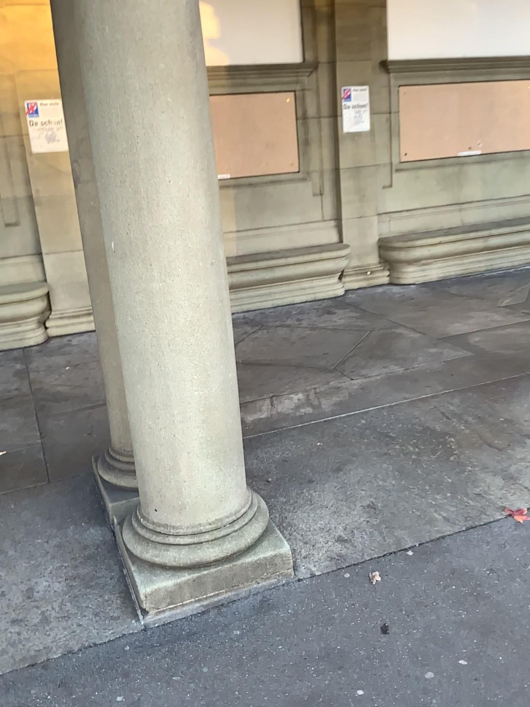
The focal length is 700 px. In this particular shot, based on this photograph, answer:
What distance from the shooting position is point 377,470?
3359 millimetres

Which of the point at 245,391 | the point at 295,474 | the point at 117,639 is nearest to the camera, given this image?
the point at 117,639

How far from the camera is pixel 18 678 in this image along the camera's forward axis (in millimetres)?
2245

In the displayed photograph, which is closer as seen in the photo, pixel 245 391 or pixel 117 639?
pixel 117 639

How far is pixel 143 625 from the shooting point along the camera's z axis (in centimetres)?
243

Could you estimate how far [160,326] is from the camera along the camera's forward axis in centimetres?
235

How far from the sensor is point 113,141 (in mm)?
2181

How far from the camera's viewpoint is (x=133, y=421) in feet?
8.33

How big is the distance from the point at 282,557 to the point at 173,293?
107 centimetres

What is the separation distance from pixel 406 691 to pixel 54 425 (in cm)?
273

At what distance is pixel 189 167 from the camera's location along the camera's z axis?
88.2 inches

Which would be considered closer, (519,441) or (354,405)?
(519,441)

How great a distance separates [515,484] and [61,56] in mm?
2532

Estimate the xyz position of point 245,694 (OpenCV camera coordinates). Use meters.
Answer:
(-0.06, 1.01, 2.10)

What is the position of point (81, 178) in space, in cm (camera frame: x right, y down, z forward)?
(-66, -63, 250)

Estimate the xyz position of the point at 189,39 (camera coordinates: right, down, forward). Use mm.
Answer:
(-235, -981, 2159)

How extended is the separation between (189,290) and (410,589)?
4.31 ft

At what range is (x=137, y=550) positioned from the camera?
257 centimetres

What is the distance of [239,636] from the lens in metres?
2.34

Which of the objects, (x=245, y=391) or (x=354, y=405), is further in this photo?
(x=245, y=391)

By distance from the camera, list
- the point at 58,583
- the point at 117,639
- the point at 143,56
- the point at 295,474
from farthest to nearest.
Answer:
the point at 295,474, the point at 58,583, the point at 117,639, the point at 143,56

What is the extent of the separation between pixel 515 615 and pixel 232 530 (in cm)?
101

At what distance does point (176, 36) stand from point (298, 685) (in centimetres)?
200
